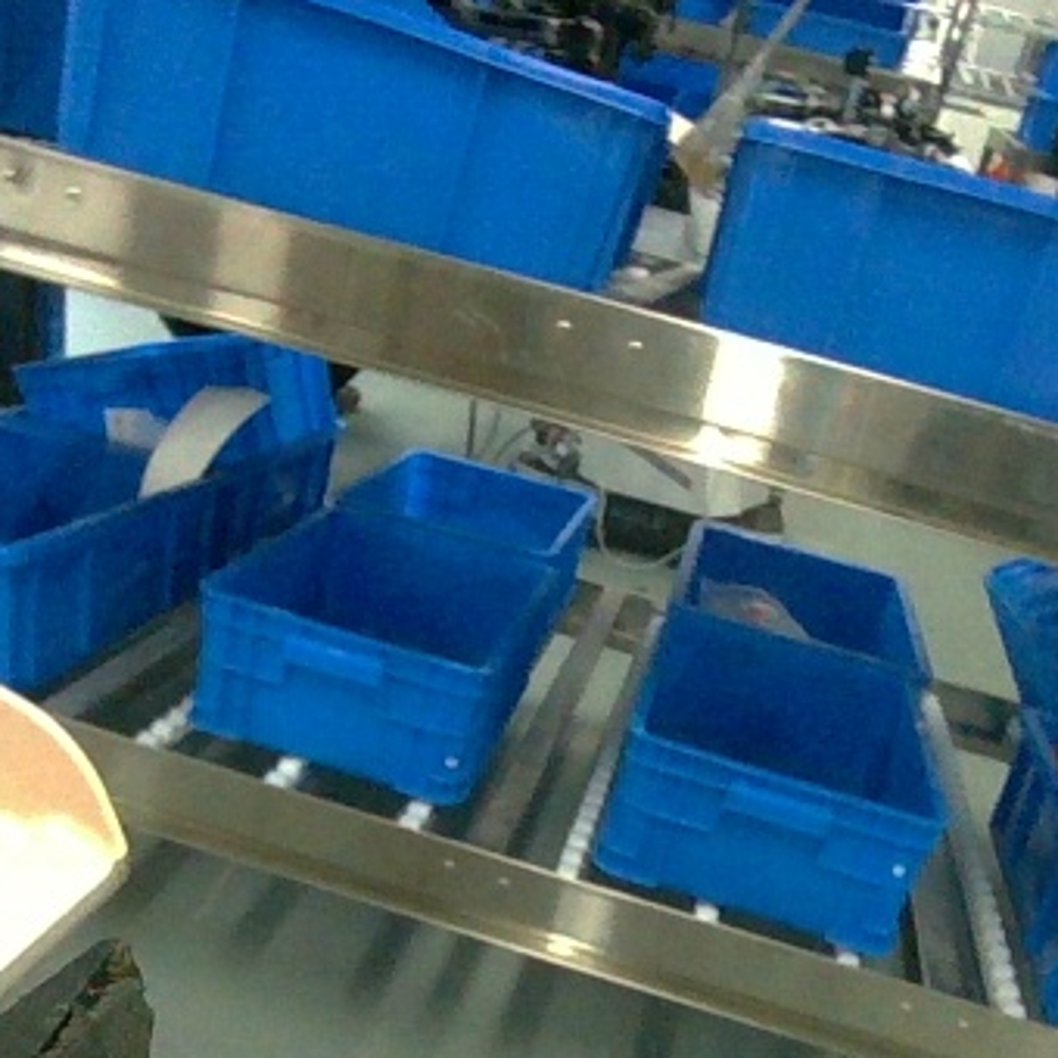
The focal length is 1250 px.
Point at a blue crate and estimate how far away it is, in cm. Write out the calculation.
Position in the image: (1000, 294)
Opposite edges: (918, 381), (971, 180)
Apparent size = √((971 - 918)² + (381 - 180)²) = 208 px
True size ≈ 14.8 cm
Depth = focal length × true size / apparent size = 1250 × 14.8 / 208 = 88.9 cm
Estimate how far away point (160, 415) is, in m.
1.728
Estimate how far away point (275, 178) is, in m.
0.954
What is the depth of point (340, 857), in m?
1.260
